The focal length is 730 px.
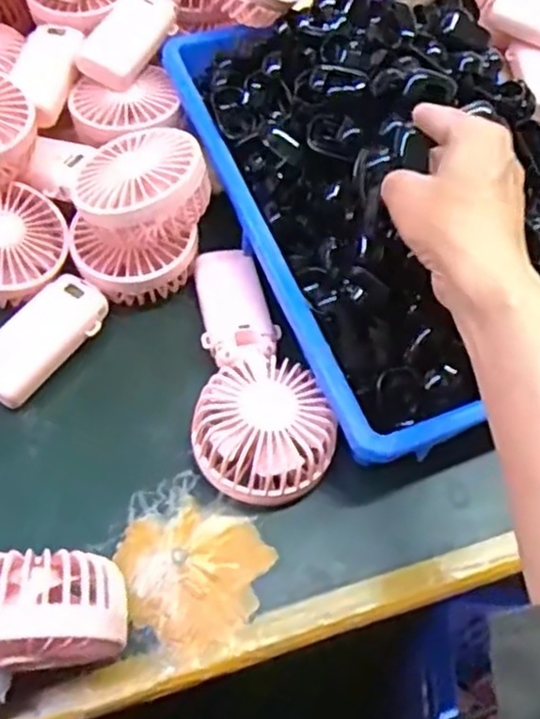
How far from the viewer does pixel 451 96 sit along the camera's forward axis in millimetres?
487

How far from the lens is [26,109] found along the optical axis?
1.584 feet

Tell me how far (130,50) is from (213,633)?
41.1 cm

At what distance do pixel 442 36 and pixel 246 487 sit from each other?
1.183ft

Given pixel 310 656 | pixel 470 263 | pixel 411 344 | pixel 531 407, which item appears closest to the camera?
pixel 531 407

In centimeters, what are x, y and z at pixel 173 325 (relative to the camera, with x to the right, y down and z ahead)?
(-6.7, -2.4, 50.3)

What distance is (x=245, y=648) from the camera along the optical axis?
1.344ft

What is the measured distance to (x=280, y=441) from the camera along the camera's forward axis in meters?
0.424

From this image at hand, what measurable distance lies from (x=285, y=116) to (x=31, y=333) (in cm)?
22.7

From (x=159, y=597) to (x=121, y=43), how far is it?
1.287 feet

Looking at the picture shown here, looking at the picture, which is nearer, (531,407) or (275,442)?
(531,407)

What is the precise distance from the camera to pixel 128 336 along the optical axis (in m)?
0.508

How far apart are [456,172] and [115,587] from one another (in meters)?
0.266

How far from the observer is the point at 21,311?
1.571ft

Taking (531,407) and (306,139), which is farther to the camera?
(306,139)

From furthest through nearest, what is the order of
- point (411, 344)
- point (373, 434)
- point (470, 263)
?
point (411, 344)
point (373, 434)
point (470, 263)

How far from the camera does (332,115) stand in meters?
0.489

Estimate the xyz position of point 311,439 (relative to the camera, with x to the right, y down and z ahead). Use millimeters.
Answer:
(25, 47, 434)

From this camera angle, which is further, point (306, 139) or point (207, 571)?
point (306, 139)

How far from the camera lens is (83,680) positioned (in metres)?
0.392

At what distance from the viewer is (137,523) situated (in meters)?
0.441

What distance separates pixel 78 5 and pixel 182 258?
23.6cm

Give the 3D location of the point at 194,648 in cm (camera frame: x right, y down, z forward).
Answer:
(-4.1, 15.5, 40.5)
